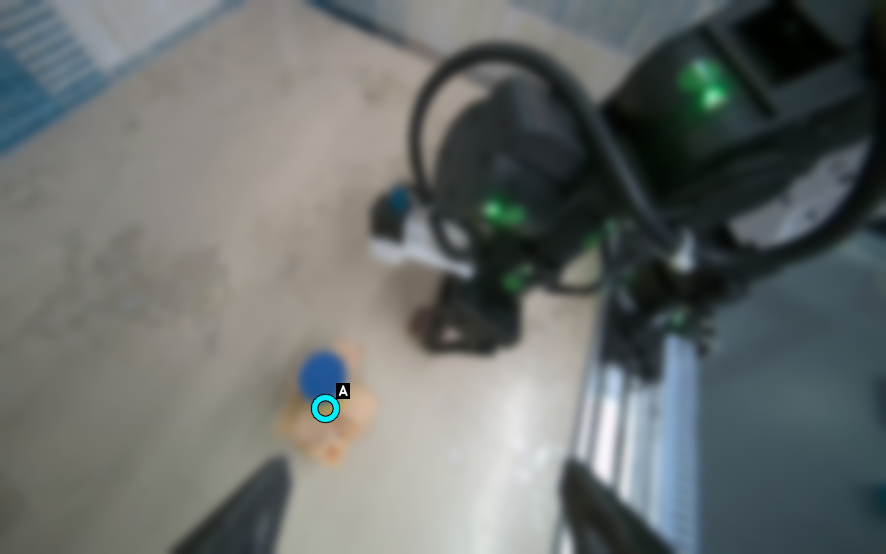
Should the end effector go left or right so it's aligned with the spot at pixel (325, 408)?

Left

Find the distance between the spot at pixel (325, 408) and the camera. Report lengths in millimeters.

Roughly 210 millimetres

